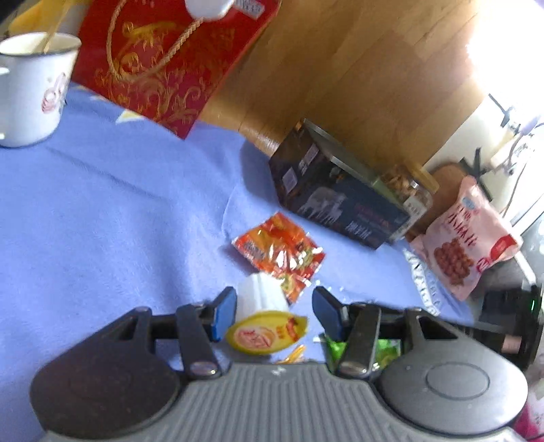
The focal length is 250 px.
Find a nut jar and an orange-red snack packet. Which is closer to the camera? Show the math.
Nut jar: at (408, 184), depth ≈ 40.3 cm
Orange-red snack packet: at (279, 250), depth ≈ 22.6 cm
Compare the depths: 22.6 < 40.3
Answer: orange-red snack packet
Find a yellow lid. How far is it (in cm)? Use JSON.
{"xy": [262, 316], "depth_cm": 12.2}
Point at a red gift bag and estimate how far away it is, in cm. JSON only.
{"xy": [170, 58], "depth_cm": 20.6}
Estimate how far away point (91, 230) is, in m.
0.13
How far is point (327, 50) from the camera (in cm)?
31.3
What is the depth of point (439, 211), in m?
0.52
